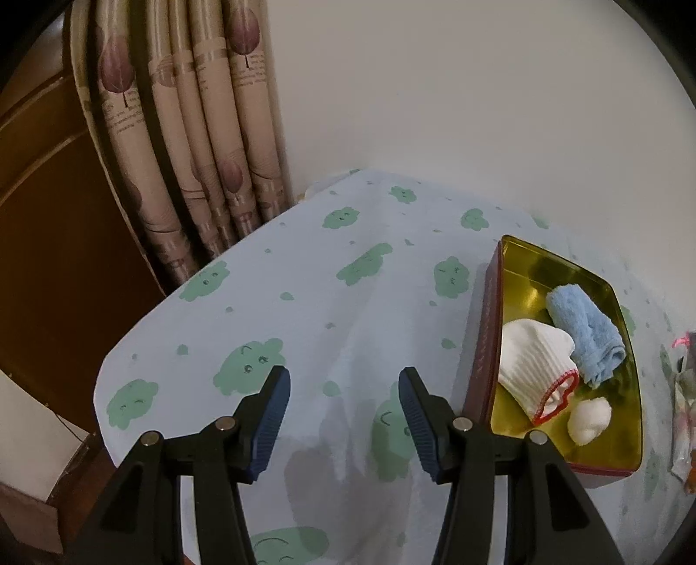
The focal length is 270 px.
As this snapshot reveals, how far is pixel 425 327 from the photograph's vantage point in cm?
23.2

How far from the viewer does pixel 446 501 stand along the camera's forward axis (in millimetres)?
127

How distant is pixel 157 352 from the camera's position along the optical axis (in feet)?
0.673

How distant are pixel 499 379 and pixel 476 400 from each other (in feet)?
0.139

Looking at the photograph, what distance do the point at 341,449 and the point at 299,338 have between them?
3.95 inches

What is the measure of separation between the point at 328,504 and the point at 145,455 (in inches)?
4.74

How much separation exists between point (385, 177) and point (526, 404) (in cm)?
44.2

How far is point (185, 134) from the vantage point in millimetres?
409

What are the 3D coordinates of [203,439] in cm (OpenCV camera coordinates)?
(-4.2, 4.3, 6.5)

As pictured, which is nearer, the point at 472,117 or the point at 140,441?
the point at 140,441

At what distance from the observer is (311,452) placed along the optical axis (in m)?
0.153

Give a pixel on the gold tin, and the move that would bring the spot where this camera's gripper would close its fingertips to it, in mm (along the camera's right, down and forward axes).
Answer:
[518, 278], offset (213, -59, 143)

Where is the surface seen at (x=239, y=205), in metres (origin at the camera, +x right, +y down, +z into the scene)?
(-0.262, -0.234, 0.610)

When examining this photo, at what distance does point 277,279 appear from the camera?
275mm

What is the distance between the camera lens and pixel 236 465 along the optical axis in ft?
0.199

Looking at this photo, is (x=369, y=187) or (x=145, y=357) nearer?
(x=145, y=357)

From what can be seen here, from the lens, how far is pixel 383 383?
188 millimetres

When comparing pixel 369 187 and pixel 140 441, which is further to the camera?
pixel 369 187
